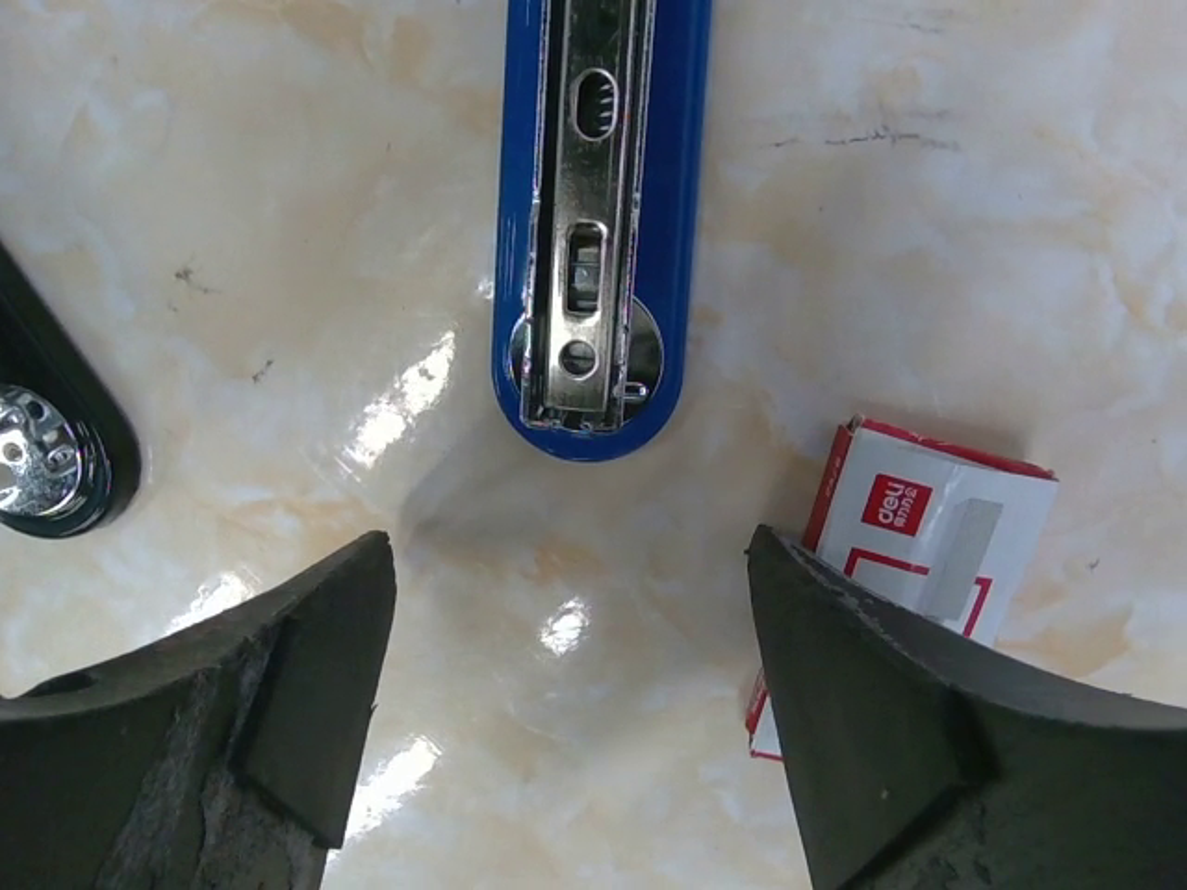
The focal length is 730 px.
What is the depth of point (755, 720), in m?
0.157
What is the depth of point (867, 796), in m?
0.090
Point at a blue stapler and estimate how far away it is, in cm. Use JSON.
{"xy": [603, 101], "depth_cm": 10.5}
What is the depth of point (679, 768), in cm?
16.8
